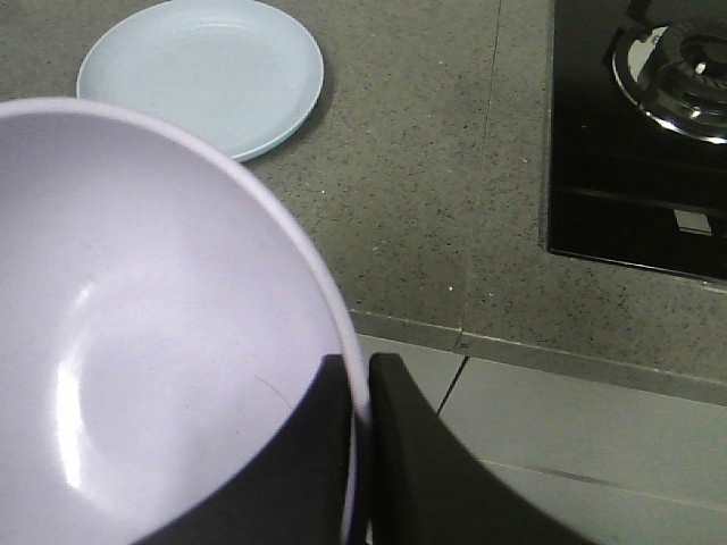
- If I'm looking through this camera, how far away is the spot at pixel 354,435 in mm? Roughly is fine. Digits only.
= 105
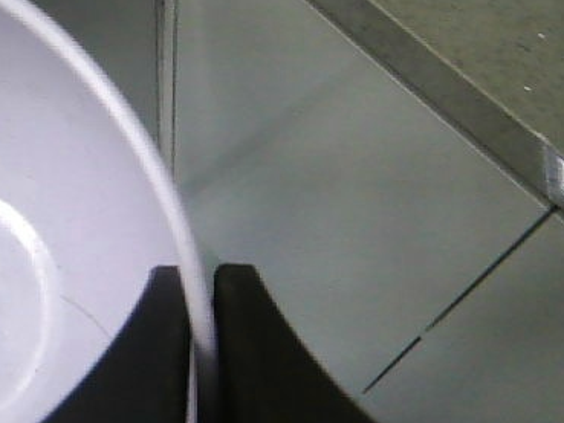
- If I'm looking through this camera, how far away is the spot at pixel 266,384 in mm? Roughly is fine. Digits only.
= 85
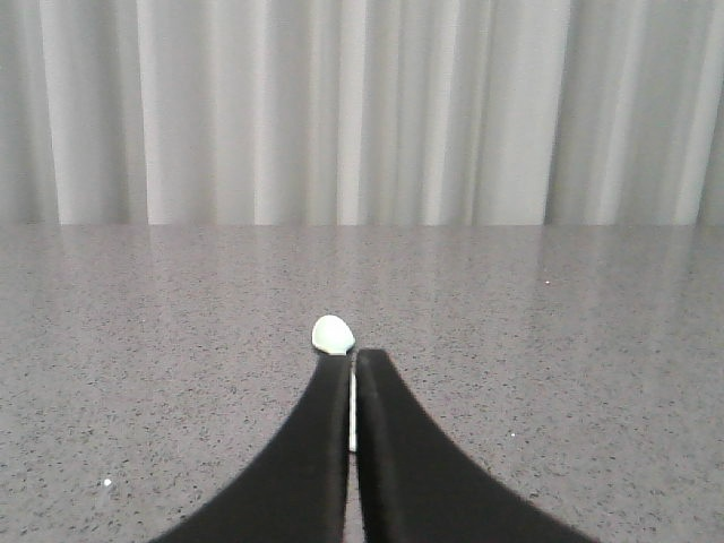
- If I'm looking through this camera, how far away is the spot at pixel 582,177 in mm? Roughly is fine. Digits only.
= 841
